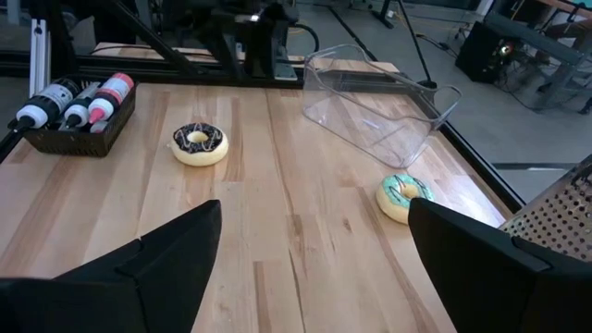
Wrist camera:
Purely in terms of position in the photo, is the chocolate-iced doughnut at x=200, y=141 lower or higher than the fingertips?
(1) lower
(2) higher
2
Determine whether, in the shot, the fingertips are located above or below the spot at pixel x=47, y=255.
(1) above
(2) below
1
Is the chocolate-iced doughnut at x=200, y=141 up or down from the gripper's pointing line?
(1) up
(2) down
2
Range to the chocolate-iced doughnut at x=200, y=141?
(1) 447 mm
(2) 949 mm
1
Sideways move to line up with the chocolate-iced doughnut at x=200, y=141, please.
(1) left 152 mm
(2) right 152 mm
1
